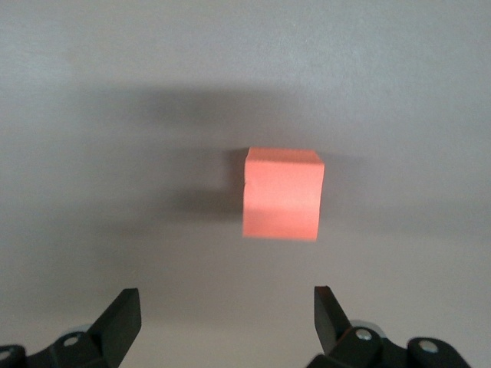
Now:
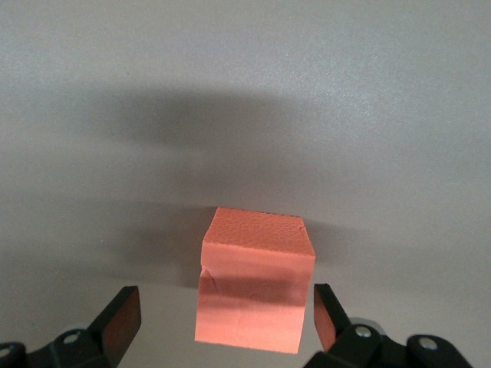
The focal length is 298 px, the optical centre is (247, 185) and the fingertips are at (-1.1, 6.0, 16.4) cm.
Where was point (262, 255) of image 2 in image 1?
[287, 167]
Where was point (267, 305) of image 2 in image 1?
[295, 201]
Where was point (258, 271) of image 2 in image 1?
[285, 178]
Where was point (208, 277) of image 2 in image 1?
[250, 185]
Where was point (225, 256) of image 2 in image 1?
[262, 169]
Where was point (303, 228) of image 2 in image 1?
[316, 155]
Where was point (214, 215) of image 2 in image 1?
[249, 150]
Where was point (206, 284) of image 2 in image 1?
[249, 190]
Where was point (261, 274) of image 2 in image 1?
[288, 179]
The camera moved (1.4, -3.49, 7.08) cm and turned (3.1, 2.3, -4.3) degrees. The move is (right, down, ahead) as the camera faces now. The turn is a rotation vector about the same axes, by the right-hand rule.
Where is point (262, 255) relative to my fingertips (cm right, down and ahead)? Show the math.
Same point in image 1: (287, 167)
Lens distortion: small
Without the rotation = (287, 167) rotated by (-3.1, -2.3, 4.3) degrees = (275, 186)
Shift in y = 186 - 255 = -69 px
Pixels from centre = 186 - 185 = 1 px
Depth = (focal length * move down - pixels from centre * move ahead) / shift = (298 * (-3.49) - 1 * 7.08) / (-69) = (-1040.02 - 7.08) / (-69) = -1047.1 / (-69) = 15.2 cm
Right of the camera = (x - centre x) * depth / focal length = (262 - 247) * 15.2 / 298 = 0.8 cm
Down from the camera = (y - centre y) * depth / focal length = (255 - 185) * 15.2 / 298 = 3.6 cm
Offset = (right, down, depth) - fingertips = (0.8, 3.6, 15.2) - (-1.1, 6.0, 16.4) = (1.9, -2.4, -1.2) cm
Between the fingers? no
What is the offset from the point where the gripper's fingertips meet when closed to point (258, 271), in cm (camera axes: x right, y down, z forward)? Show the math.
Same point in image 1: (285, 178)
Lens distortion: small
Without the rotation = (285, 178) rotated by (-3.1, -2.3, 4.3) degrees = (273, 197)
Shift in y = 197 - 271 = -74 px
Pixels from centre = 197 - 185 = 12 px
Depth = (focal length * move down - pixels from centre * move ahead) / shift = (298 * (-3.49) - 12 * 7.08) / (-74) = (-1040.02 - 84.96) / (-74) = -1124.98 / (-74) = 15.2 cm
Right of the camera = (x - centre x) * depth / focal length = (258 - 247) * 15.2 / 298 = 0.6 cm
Down from the camera = (y - centre y) * depth / focal length = (271 - 185) * 15.2 / 298 = 4.4 cm
Offset = (right, down, depth) - fingertips = (0.6, 4.4, 15.2) - (-1.1, 6.0, 16.4) = (1.7, -1.6, -1.2) cm
Between the fingers? maybe
